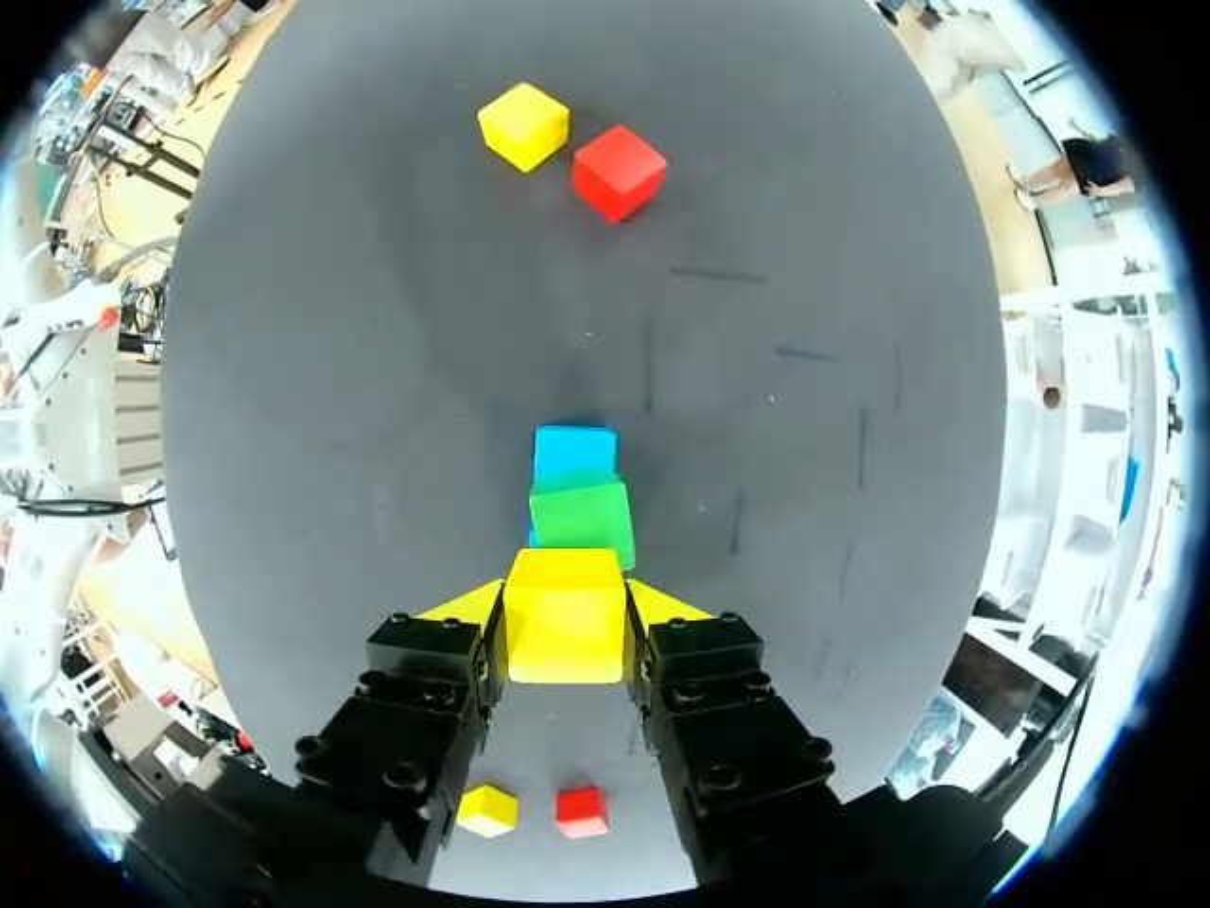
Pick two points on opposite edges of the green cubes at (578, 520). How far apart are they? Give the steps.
Physical size ≈ 3.0 cm
Edges: (532, 520), (630, 520)
Apparent size = 630 - 532 = 98 px
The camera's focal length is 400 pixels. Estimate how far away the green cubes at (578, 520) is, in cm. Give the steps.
Depth = focal length * physical size / apparent size = 400 * 3.0 / 98 = 12.2 cm
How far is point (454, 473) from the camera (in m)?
0.176
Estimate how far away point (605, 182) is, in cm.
14.0
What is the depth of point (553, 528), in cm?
12.1
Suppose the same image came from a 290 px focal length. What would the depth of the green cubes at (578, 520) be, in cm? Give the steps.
Depth = focal length * physical size / apparent size = 290 * 3.0 / 98 = 8.9 cm
